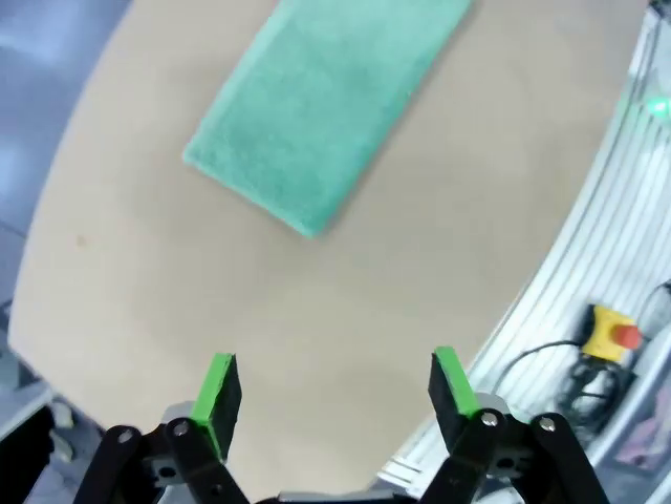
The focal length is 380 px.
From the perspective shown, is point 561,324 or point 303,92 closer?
point 303,92

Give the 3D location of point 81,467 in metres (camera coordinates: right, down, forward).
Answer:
(-1.396, 1.148, 1.535)

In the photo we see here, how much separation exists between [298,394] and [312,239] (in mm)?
186

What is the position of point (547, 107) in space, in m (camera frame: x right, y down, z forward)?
(0.246, -0.175, 0.368)

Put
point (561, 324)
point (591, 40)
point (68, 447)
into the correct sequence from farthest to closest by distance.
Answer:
point (68, 447)
point (561, 324)
point (591, 40)

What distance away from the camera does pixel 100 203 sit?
408mm

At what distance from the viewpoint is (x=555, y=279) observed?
54.0cm

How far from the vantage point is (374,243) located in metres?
0.40

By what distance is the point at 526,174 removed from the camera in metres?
0.38

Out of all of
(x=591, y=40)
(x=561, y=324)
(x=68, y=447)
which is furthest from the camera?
(x=68, y=447)

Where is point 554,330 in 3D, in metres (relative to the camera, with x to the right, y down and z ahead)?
(0.365, 0.118, 0.554)

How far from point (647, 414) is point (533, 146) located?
59.0 cm

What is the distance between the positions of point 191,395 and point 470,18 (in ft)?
1.87

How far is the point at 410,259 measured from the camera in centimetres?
40.5

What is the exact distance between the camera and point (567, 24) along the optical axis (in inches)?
13.63

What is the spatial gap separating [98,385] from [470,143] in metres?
0.58

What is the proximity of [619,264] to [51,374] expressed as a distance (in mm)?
950

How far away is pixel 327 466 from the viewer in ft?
1.49

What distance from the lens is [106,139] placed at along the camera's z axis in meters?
0.39

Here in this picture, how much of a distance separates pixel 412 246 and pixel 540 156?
18.3 cm

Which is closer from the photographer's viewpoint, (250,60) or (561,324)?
(250,60)

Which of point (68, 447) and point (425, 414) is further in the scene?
point (68, 447)

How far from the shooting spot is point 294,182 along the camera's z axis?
1.295 ft
